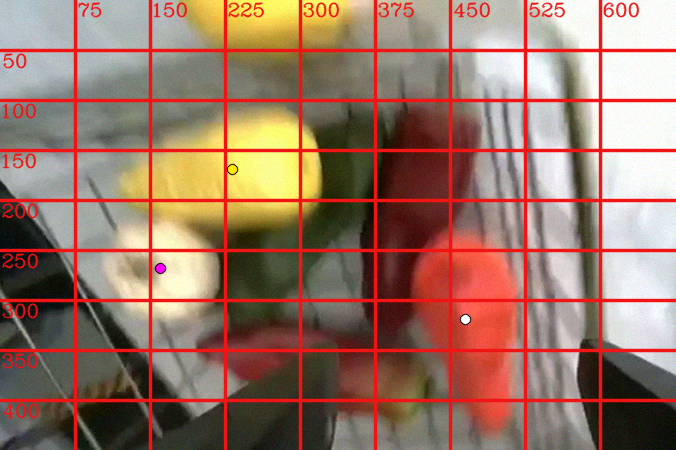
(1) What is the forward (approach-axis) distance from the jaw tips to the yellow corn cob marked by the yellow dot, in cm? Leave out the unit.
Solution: 7.3
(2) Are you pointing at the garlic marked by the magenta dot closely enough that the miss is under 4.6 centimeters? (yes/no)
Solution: No
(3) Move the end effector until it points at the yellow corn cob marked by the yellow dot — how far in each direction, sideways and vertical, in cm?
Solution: 7.1 to the left and 3.2 up
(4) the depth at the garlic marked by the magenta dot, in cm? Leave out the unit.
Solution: 19.1
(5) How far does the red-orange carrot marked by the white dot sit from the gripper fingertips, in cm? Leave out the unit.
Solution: 8.6
